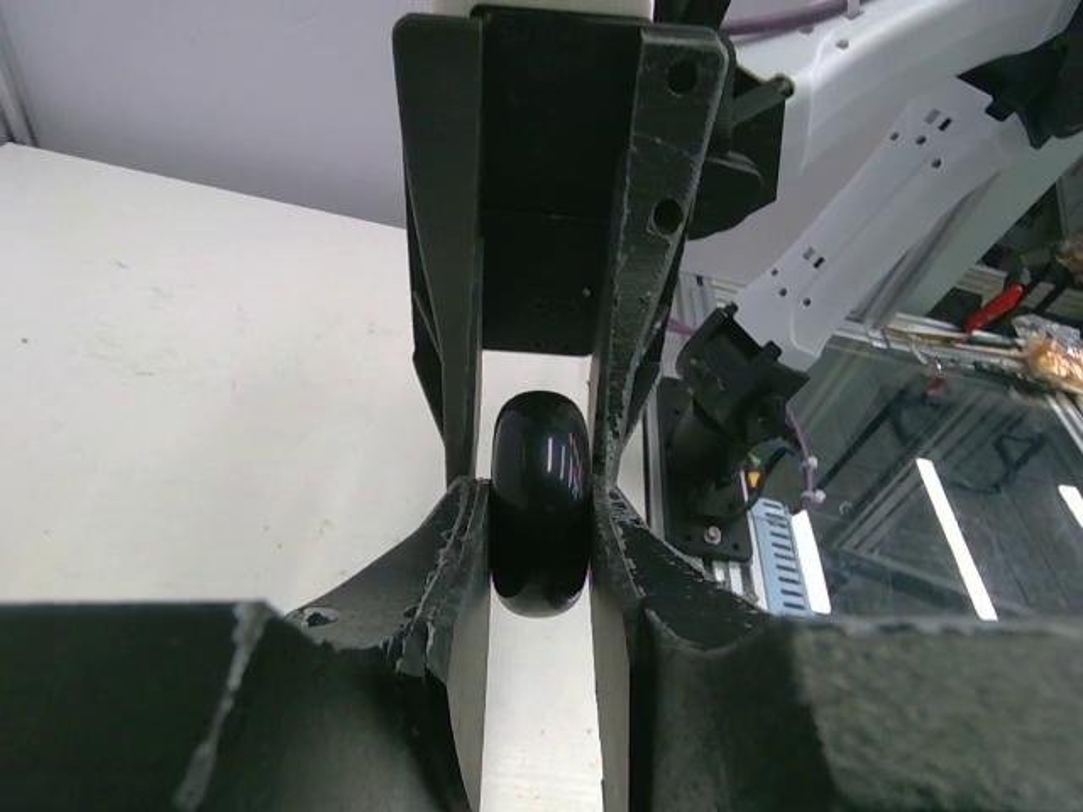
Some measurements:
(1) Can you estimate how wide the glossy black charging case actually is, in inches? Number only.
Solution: 0.8
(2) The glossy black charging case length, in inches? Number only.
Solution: 1.8
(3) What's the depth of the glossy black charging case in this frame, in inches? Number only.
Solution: 4.9
